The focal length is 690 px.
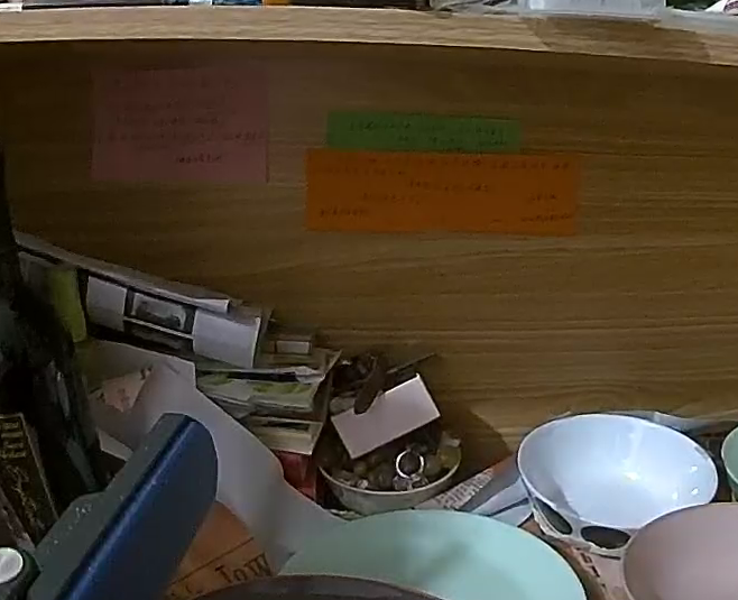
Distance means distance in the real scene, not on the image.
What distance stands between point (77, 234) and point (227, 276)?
0.132 metres

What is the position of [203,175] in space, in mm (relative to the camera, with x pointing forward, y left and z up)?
(512, 128, 92)

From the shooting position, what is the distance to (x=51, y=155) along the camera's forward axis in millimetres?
510

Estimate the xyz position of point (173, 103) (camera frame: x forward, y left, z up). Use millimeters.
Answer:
(495, 153, 143)

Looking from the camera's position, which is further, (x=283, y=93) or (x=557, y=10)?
(x=283, y=93)

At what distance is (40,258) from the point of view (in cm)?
39.3

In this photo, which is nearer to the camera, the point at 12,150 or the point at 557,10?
the point at 557,10

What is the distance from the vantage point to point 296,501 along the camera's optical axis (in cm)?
45.3

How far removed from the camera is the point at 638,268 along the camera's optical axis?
52.0 centimetres

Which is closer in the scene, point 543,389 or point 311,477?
point 311,477

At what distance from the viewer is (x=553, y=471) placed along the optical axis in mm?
506

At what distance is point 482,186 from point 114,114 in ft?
0.958

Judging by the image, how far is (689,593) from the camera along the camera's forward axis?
1.204 ft

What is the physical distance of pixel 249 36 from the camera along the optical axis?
0.909ft

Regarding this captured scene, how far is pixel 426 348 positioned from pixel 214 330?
19.6 centimetres

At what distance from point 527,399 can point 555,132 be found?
0.219 meters

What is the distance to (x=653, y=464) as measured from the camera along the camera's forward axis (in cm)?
49.0

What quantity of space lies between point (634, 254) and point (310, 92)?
0.925ft

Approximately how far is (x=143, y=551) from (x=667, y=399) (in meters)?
0.549

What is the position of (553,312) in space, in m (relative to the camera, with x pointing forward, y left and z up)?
(0.534, -0.146, -0.011)

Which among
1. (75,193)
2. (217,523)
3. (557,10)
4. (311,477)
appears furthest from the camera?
(75,193)

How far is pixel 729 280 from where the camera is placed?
52.0cm

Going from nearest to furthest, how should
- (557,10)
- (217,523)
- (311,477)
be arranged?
(557,10) < (217,523) < (311,477)
